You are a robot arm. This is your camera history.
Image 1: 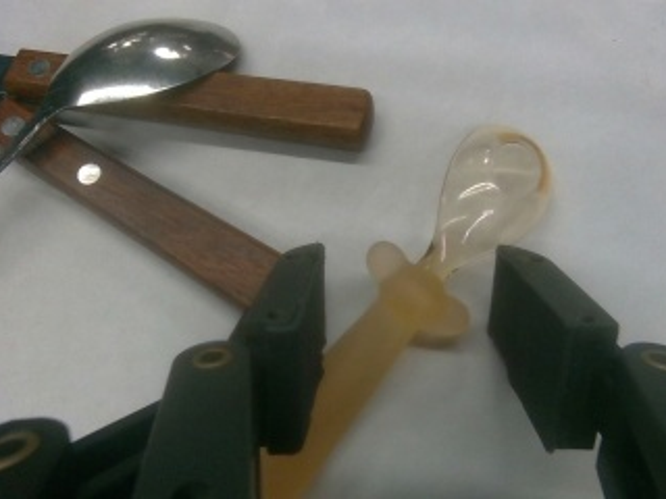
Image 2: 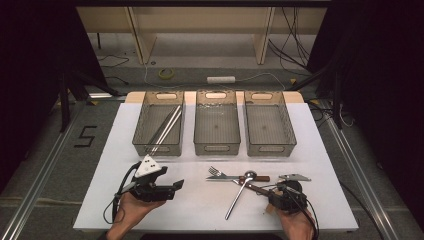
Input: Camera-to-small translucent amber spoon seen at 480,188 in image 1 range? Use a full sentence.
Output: The estimated depth of the small translucent amber spoon seen at 480,188 in image 1 from the camera is 0.102 metres.
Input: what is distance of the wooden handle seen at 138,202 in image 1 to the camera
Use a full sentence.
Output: The range from the camera to the wooden handle seen at 138,202 in image 1 is 0.112 metres.
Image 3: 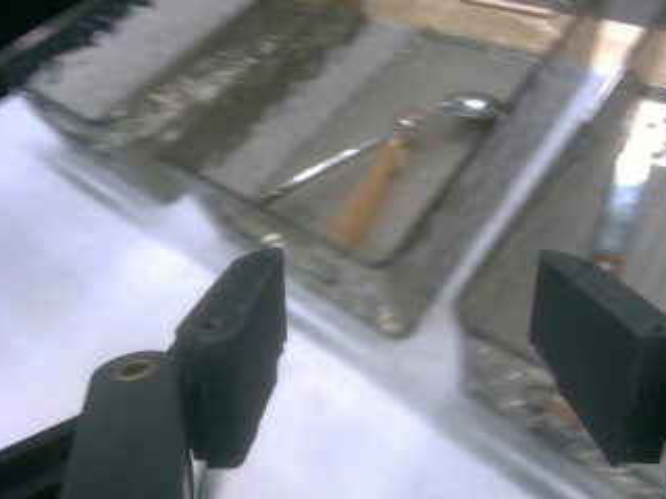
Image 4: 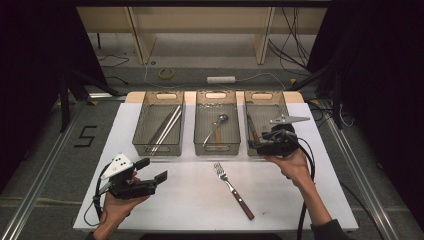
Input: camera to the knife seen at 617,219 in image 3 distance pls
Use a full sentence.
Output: The picture puts the knife seen at 617,219 in image 3 at a depth of 0.244 metres.
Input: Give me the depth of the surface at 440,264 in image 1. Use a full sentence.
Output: The camera sees the surface at 440,264 in image 1 at a depth of 0.095 metres.
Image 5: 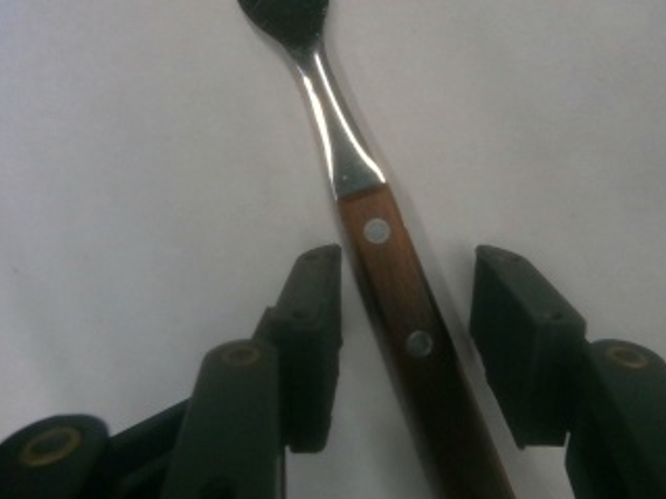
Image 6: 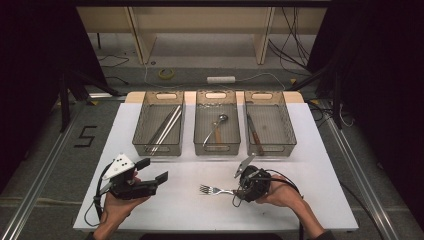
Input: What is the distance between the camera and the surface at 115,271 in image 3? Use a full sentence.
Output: The depth at the surface at 115,271 in image 3 is 0.310 metres.
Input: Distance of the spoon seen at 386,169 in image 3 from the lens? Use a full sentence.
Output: The spoon seen at 386,169 in image 3 sits 0.288 metres from the camera.
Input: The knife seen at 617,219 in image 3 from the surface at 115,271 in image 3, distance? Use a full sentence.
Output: From the knife seen at 617,219 in image 3 to the surface at 115,271 in image 3 it is 0.312 metres.
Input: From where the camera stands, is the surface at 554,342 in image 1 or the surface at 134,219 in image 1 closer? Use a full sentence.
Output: Of the surface at 554,342 in image 1 and the surface at 134,219 in image 1, nearest the camera position is the surface at 554,342 in image 1.
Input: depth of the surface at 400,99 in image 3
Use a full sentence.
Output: The depth of the surface at 400,99 in image 3 is 0.344 metres.
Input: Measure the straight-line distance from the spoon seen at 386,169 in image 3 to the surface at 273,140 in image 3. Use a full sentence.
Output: The segment joining the spoon seen at 386,169 in image 3 and the surface at 273,140 in image 3 has a length of 0.081 metres.
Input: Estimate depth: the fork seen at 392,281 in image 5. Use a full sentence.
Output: The fork seen at 392,281 in image 5 sits 0.090 metres from the camera.
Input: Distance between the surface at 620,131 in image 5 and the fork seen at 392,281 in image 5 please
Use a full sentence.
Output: The vector from the surface at 620,131 in image 5 to the fork seen at 392,281 in image 5 has a length of 0.072 metres.
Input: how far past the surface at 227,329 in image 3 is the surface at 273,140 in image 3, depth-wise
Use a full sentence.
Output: The distance from the camera to the surface at 273,140 in image 3 exceeds that to the surface at 227,329 in image 3 by 0.242 metres.
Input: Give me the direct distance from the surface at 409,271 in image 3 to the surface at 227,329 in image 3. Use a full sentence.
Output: The 3D distance between the surface at 409,271 in image 3 and the surface at 227,329 in image 3 comes to 0.133 metres.
